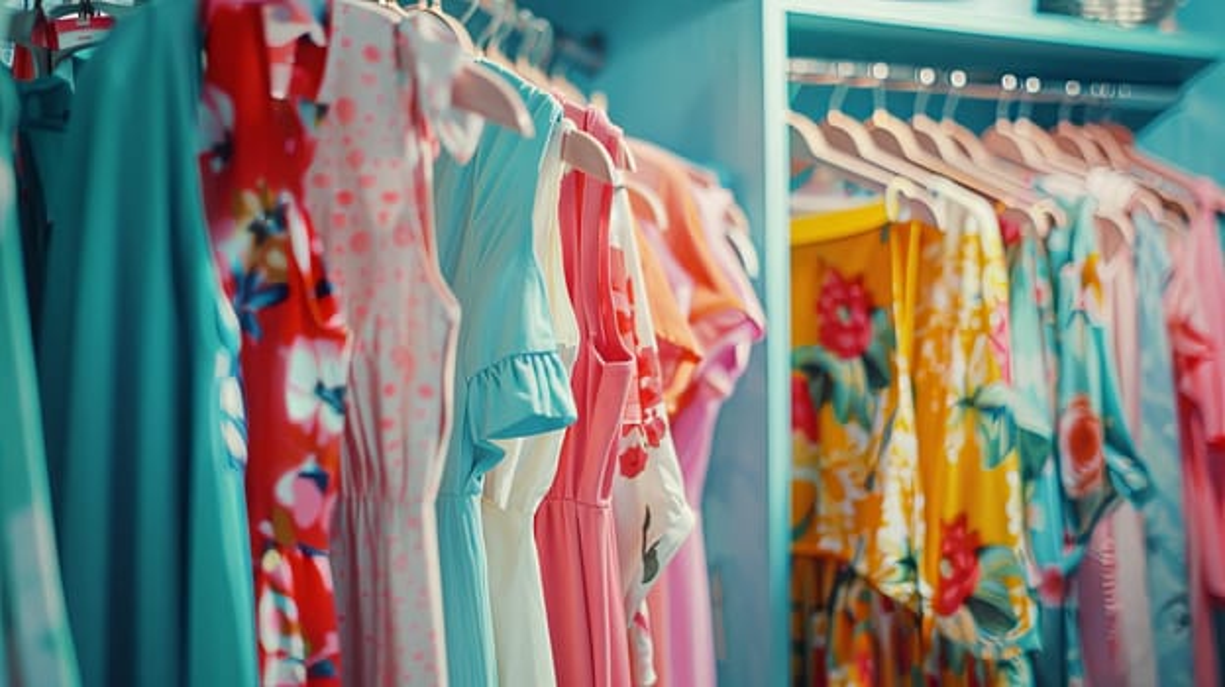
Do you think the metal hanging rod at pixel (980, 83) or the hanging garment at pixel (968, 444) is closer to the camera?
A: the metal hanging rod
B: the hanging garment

B: the hanging garment

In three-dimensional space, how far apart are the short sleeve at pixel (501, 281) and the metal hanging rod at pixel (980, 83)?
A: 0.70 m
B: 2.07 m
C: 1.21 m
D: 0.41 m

C: 1.21 m

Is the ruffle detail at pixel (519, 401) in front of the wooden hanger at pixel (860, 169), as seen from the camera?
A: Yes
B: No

A: Yes

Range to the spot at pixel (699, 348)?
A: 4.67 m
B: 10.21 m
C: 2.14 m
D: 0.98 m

C: 2.14 m

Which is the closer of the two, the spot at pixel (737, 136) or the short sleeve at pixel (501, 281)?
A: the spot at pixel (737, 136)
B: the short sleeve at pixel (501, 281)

B: the short sleeve at pixel (501, 281)

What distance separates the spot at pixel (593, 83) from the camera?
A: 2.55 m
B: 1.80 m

A: 2.55 m

